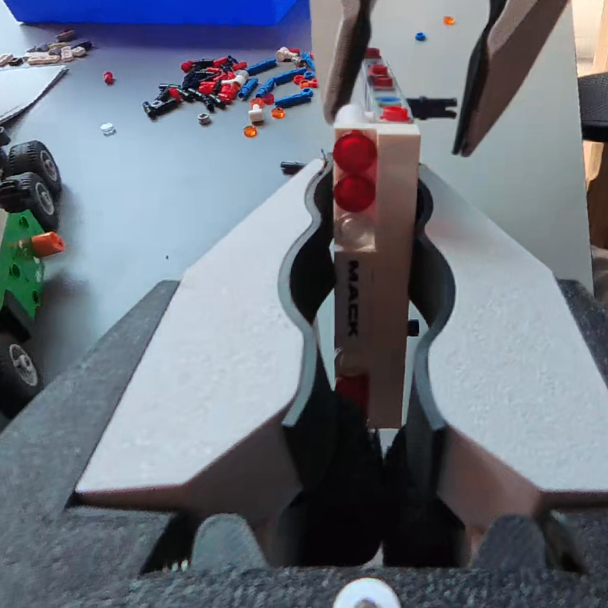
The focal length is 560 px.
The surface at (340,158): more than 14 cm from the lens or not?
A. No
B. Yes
A.

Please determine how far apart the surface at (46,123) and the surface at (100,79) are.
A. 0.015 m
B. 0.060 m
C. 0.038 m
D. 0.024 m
B.

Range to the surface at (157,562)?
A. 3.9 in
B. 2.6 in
B.

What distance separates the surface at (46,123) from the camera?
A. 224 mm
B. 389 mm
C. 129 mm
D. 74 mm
B.

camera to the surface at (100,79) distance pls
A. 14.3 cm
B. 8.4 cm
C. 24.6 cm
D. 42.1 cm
D.

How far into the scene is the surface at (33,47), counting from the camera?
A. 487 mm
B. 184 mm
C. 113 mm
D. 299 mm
A.

